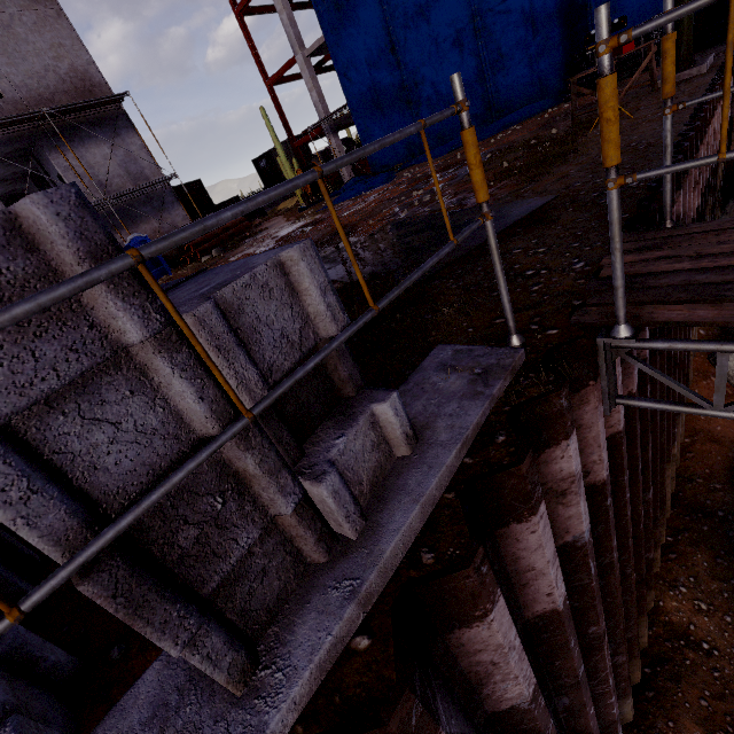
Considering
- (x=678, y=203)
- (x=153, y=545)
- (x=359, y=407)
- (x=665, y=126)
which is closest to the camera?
(x=153, y=545)

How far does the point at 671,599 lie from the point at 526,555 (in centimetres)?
589

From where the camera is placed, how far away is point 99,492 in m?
1.00

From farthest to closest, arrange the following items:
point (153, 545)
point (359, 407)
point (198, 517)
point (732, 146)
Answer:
1. point (732, 146)
2. point (359, 407)
3. point (198, 517)
4. point (153, 545)

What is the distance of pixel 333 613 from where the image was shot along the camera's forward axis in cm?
131

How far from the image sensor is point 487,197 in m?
1.85

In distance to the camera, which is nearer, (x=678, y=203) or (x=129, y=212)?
(x=678, y=203)

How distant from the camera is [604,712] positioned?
386cm

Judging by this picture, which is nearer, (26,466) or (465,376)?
(26,466)

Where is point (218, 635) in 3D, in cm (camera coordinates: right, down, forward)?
(-46, 84, 114)

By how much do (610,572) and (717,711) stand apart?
4.00 m

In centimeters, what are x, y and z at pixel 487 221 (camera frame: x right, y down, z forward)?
(63, -76, 192)

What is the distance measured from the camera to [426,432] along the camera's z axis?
1895mm

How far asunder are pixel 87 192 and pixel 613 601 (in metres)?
25.6

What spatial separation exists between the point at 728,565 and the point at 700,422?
98.8 inches

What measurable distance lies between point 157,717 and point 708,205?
31.7 ft

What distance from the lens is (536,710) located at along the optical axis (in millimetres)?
1974

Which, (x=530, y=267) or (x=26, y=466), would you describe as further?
(x=530, y=267)

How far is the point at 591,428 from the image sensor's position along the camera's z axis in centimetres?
243

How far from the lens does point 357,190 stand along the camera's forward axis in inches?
639

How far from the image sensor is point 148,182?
19469mm

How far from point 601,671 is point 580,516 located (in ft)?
7.57

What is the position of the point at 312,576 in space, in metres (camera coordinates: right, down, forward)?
(-0.22, 0.84, 1.47)
